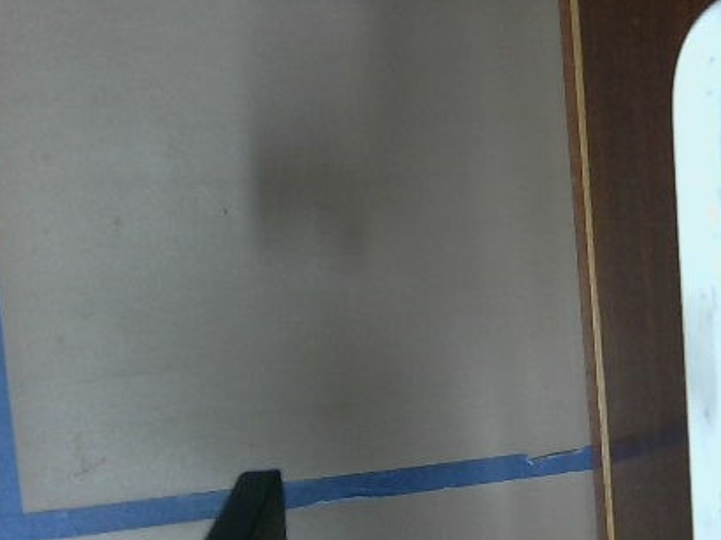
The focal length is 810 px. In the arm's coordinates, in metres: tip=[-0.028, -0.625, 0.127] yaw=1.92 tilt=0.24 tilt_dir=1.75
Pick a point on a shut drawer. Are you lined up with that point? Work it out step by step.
Shut drawer: pixel (653, 120)
Going straight down, the gripper lands at: (410, 300)
Gap right in the image ~ 0.062 m
Gap up in the image ~ 0.067 m
Image right, in the arm's axes = (cos(yaw), sin(yaw)) = (cos(1.92), sin(1.92)) = (-0.342, 0.940)
Image up, in the arm's axes = (-sin(yaw), cos(yaw)) = (-0.940, -0.342)
Move = gap right * image right + gap up * image up = 0.062 * (-0.342, 0.940) + 0.067 * (-0.940, -0.342) = (-0.084, 0.035) m
New position = tip + move = (-0.028, -0.625) + (-0.084, 0.035) = (-0.112, -0.590) m
Distance to move = sqrt((-0.084)**2 + 0.035**2) = 0.091 m
Lined up (within 0.02 m)? 0.091 >= 0.02, so no
